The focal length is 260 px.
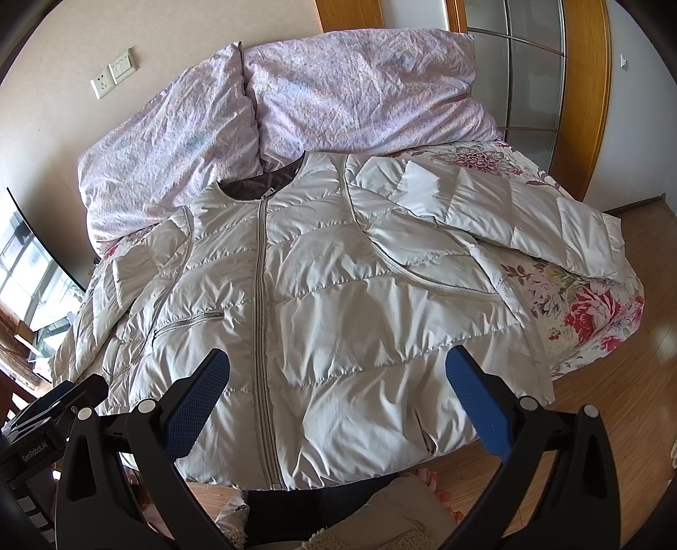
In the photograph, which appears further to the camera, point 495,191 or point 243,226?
point 243,226

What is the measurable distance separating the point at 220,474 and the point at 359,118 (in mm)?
618

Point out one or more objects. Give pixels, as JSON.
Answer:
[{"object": "floral bedspread", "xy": [593, 305]}]

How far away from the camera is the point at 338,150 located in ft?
1.706

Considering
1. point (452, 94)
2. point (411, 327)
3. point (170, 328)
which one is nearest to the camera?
point (411, 327)

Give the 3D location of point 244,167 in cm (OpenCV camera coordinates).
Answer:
(-20.7, -23.7, 51.6)

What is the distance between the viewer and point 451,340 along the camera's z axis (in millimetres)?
221

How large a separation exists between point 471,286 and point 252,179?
0.460 metres

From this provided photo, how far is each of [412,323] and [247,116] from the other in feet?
1.803

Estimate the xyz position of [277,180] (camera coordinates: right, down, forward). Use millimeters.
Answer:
(-121, -190, 492)

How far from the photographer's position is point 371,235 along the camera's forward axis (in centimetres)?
32.8

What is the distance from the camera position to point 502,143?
50.6cm

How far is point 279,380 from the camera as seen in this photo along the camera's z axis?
228 mm

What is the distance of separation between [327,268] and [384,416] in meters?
0.172

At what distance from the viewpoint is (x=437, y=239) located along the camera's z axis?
294mm

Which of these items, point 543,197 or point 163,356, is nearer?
point 163,356

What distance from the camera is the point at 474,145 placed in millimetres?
508

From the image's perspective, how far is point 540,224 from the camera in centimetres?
29.2
